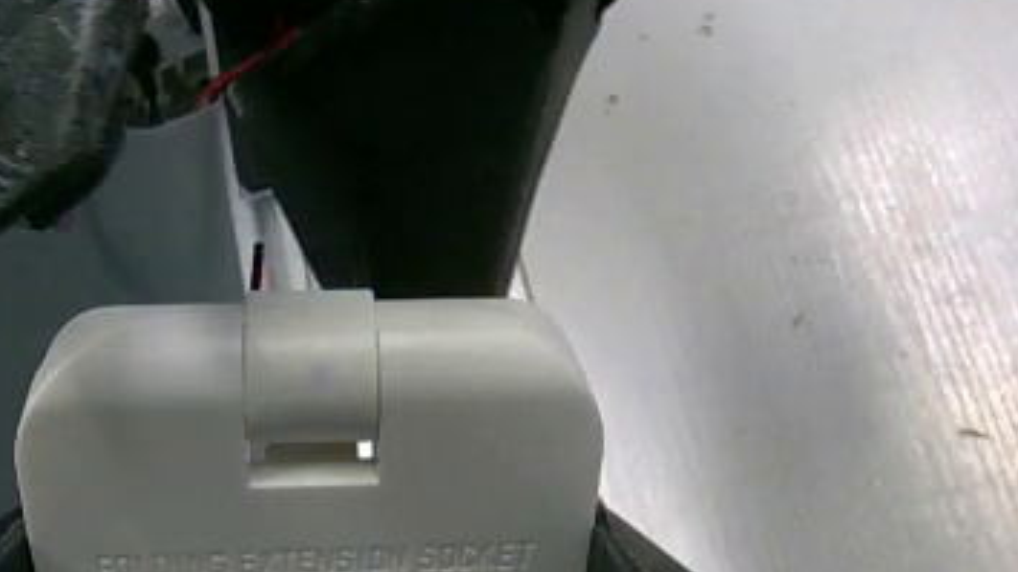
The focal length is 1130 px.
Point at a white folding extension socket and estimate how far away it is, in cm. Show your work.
Location: (312, 507)
Opposite edges: (26, 524), (595, 500)
Apparent span = sqrt((595 - 26)^2 + (524 - 500)^2) = 570 px
Real span ≈ 6.3 cm
Depth = focal length * real span / apparent span = 1130 * 6.3 / 570 = 12.5 cm
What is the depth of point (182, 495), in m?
0.123
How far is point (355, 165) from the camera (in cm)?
18.5
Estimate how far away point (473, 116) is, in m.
0.177
